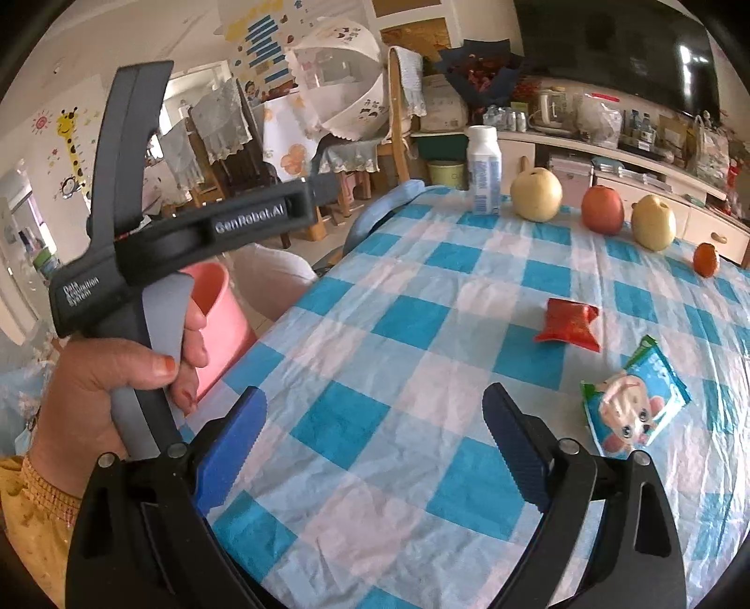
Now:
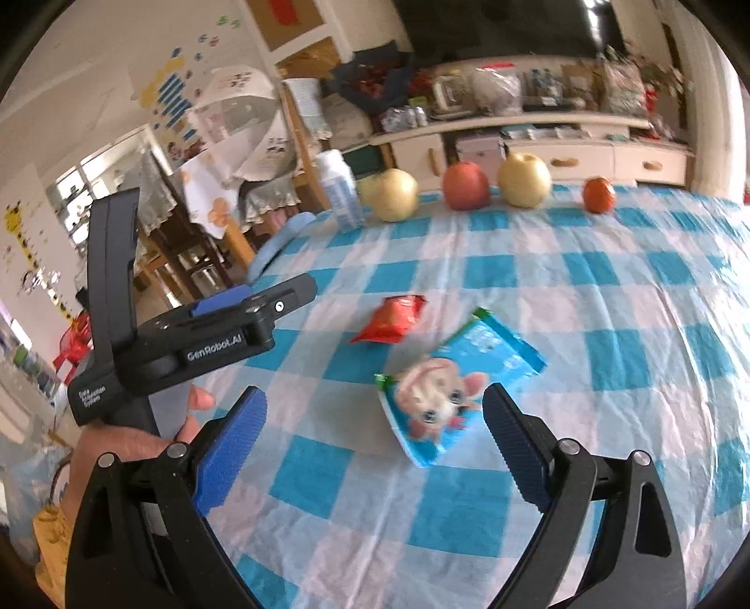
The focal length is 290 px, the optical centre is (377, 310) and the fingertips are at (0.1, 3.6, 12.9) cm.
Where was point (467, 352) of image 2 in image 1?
[650, 375]
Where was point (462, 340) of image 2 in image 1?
[646, 363]
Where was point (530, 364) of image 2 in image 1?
[683, 397]
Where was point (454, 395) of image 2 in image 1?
[642, 413]
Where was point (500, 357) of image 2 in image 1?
[669, 386]
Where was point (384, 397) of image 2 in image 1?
[586, 405]
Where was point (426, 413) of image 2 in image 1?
[624, 428]
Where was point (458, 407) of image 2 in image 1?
[644, 425]
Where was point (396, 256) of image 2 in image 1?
[545, 257]
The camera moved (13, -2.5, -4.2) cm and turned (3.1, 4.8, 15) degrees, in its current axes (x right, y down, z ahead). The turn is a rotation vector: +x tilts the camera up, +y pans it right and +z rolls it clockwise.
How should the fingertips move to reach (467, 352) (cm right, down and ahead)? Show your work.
In image 1: (650, 375)
Lens distortion: too large to triangulate
Estimated depth ≈ 18.7 cm
Right of the camera ≈ 6.0 cm
Down from the camera ≈ 2.9 cm
Offset = (right, down, depth) − fingertips = (6.0, 2.9, 18.7) − (0.1, 3.6, 12.9) = (5.9, -0.7, 5.8) cm
Between the fingers? no
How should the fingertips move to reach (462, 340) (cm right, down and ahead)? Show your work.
In image 1: (646, 363)
Lens distortion: too large to triangulate
Estimated depth ≈ 19.5 cm
Right of the camera ≈ 6.0 cm
Down from the camera ≈ 2.1 cm
Offset = (right, down, depth) − fingertips = (6.0, 2.1, 19.5) − (0.1, 3.6, 12.9) = (5.9, -1.5, 6.6) cm
Between the fingers? no
